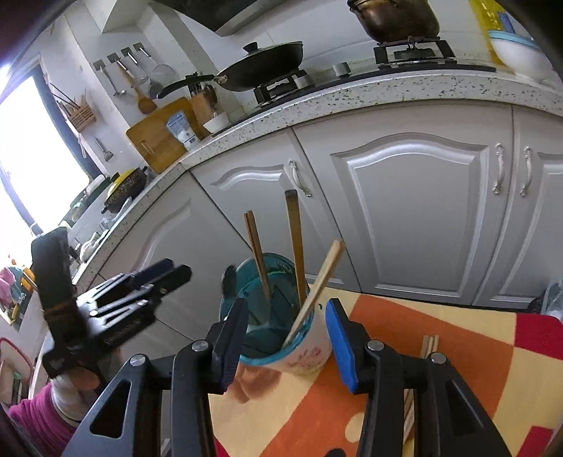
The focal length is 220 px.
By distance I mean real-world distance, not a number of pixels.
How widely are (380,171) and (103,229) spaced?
0.87 metres

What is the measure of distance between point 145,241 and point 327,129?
603mm

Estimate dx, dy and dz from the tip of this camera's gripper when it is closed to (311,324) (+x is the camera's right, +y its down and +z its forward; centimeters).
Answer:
(2.7, 3.7, 7.3)

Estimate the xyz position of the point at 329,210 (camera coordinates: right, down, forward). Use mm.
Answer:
(118, -102, 549)

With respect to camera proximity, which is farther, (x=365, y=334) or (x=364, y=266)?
(x=364, y=266)

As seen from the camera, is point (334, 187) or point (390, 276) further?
point (390, 276)

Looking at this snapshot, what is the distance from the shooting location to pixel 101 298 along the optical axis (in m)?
0.16

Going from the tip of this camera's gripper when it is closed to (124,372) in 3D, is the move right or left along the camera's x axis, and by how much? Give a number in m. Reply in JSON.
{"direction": "left", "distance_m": 0.057}

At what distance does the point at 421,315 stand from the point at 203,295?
2.415 feet

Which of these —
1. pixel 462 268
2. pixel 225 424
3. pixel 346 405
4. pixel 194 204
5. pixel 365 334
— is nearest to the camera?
pixel 365 334

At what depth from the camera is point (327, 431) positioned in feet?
0.65

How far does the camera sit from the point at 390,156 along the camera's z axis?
34.9 cm

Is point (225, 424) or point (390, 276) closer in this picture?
point (225, 424)

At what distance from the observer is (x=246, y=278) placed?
0.27 meters

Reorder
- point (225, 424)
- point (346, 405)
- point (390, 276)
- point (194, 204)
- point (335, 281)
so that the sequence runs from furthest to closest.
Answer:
1. point (335, 281)
2. point (194, 204)
3. point (390, 276)
4. point (225, 424)
5. point (346, 405)

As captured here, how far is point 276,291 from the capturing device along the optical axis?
0.887 ft

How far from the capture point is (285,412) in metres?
0.24

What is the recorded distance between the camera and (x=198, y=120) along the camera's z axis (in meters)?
0.85

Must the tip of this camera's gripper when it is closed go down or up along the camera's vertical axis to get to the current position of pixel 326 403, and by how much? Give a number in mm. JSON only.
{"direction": "down", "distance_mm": 165}

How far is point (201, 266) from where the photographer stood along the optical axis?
764 mm

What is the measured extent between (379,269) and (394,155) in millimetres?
399

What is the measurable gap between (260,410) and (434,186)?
1.641 feet

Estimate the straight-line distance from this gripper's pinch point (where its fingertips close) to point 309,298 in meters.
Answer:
0.03

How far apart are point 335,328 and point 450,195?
41.7cm

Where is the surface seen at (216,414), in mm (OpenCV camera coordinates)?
(-112, 277, 273)

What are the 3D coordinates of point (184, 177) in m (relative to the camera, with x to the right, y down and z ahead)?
(-0.344, -0.251, 0.670)

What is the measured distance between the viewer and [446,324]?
215mm
